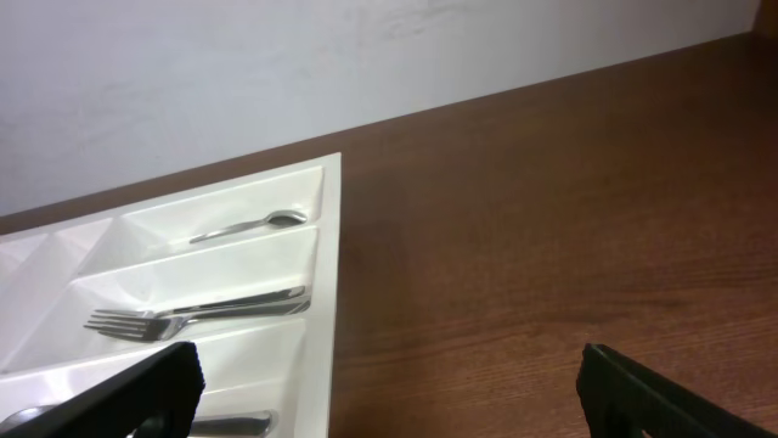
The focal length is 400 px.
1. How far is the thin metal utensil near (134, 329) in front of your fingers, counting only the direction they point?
The forward offset of the thin metal utensil near (134, 329) from the gripper's fingertips along the gripper's pointing direction is 20.3 cm.
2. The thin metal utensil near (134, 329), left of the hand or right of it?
In this image, the thin metal utensil near (134, 329) sits on the gripper's left.
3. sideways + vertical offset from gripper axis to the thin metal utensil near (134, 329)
To line the gripper up with the thin metal utensil near (134, 329) in its own frame, it should move 22.6 cm left and 16.4 cm down.
